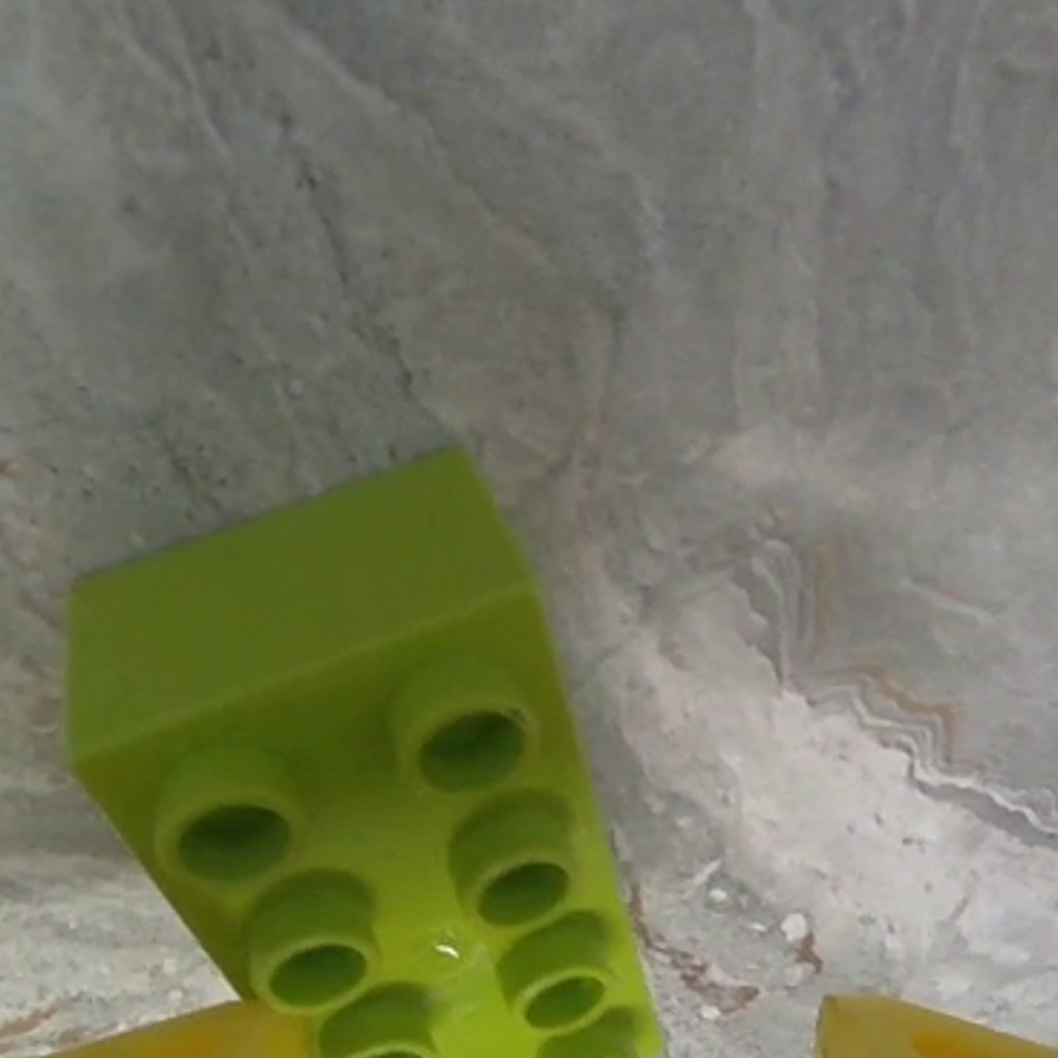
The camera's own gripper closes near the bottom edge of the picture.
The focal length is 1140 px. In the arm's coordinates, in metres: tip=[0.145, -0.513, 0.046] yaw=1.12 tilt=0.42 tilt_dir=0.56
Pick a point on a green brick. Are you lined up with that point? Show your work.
Green brick: at (364, 848)
Spot straight below the gripper: (539, 1015)
Error right in the image ≈ -0.012 m
Error up in the image ≈ 0.022 m
Image right, in the arm's axes = (cos(yaw), sin(yaw)) = (cos(1.12), sin(1.12)) = (0.436, 0.900)
Image up, in the arm's axes = (-sin(yaw), cos(yaw)) = (-0.900, 0.436)
Move = error right × image right + error up × image up = -0.012 × (0.436, 0.900) + 0.022 × (-0.900, 0.436) = (-0.025, -0.001) m
Goal = tip + move = (0.145, -0.513) + (-0.025, -0.001) = (0.120, -0.514) m
Distance to move = √((-0.025)² + (-0.001)²) = 0.025 m
Lined up (within 0.02 m)? 0.025 ≥ 0.02, so no
